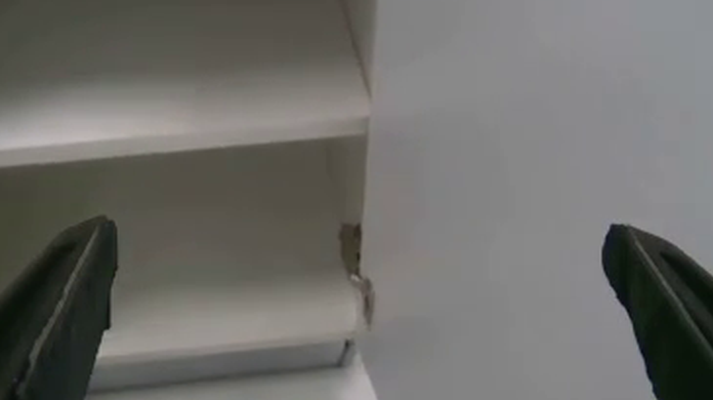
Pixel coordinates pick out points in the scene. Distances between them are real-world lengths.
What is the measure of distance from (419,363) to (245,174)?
37.8 centimetres

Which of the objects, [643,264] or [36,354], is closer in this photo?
[36,354]

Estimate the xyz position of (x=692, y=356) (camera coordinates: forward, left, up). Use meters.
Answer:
(0.094, -0.048, -0.023)

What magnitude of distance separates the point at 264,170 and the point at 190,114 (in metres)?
0.32

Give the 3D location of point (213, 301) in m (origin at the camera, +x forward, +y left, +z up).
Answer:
(0.682, 0.156, -0.111)

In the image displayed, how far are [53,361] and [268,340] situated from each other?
1.924 feet

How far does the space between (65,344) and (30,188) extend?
74.4 cm

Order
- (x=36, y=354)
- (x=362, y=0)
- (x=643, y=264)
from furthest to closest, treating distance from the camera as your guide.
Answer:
(x=362, y=0) > (x=643, y=264) > (x=36, y=354)

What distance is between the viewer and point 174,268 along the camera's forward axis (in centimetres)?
70.7

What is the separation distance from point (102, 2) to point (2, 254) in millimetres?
296

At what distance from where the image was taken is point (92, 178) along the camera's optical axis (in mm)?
778

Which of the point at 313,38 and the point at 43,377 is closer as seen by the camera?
the point at 43,377

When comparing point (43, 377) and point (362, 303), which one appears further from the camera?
point (362, 303)

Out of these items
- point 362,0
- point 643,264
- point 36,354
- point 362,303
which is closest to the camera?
point 36,354

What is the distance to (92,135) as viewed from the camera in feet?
1.50

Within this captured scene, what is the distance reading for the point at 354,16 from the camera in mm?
531

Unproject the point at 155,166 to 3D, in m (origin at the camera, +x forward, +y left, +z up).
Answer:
(0.793, 0.252, 0.041)

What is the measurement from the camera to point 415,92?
40.0cm

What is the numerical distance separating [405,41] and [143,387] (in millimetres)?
528

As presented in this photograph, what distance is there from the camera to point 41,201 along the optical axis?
0.74m

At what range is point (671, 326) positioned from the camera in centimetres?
10.0

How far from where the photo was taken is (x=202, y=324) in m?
0.66

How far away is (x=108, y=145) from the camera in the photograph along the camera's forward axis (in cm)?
46.0
